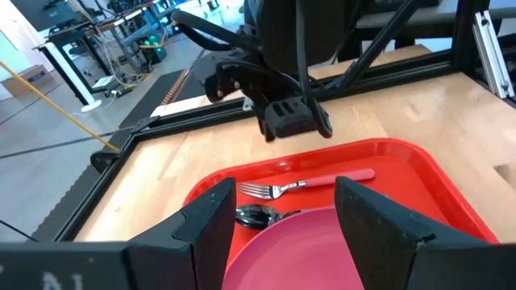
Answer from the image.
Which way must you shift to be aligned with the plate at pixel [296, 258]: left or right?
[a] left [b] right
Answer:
b
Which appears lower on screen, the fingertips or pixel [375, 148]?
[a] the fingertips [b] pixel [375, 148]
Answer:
a
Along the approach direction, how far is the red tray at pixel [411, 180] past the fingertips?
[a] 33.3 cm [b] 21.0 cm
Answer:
b
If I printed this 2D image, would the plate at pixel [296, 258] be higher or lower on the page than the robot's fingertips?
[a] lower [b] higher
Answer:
a
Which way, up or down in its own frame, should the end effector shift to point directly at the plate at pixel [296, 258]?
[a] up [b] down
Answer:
b
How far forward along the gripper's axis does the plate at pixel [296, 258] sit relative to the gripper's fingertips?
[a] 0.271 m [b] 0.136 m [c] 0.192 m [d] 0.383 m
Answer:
b
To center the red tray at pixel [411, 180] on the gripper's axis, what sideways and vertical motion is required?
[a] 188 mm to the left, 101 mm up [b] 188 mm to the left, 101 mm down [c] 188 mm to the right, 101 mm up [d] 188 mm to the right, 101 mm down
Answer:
d
